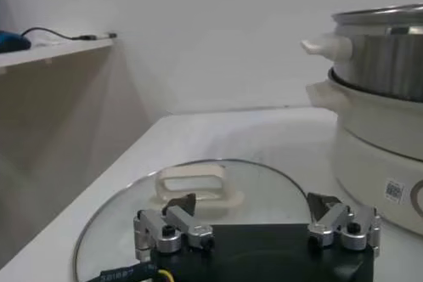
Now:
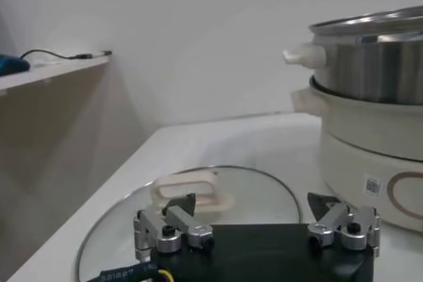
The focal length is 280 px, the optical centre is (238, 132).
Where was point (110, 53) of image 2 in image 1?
[115, 36]
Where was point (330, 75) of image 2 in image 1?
[355, 68]
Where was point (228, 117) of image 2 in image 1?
[234, 108]
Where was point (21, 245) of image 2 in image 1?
[18, 228]
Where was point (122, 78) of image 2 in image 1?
[127, 62]
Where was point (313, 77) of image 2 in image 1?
[333, 71]
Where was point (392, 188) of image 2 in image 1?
[416, 194]
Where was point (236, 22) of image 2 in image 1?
[248, 9]
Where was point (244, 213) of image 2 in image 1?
[252, 211]
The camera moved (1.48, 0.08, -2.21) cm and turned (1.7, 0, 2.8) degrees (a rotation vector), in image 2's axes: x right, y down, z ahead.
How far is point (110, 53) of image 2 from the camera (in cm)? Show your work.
Match in image 1: (115, 36)
Lens distortion: small
Corrected for the turn = (115, 36) rotated by (-1.7, 0, -2.8) degrees = (112, 51)
Shift in x = 112 - 110 = 2 px, too small to triangulate
Estimated depth: about 70.8 cm
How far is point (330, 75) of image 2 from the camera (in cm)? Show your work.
Match in image 1: (355, 68)
Lens distortion: small
Corrected for the turn = (355, 68) rotated by (-1.7, 0, -2.8) degrees = (351, 71)
Shift in x = 351 - 330 = 21 px
Pixels from centre = 351 - 238 = 113 px
Depth = (focal length * move right - pixels from centre * move ahead) / shift = (280 * 1.48 - 113 * (-2.21)) / 21 = (414.4 - (-249.73)) / 21 = 664.13 / 21 = 31.6 cm
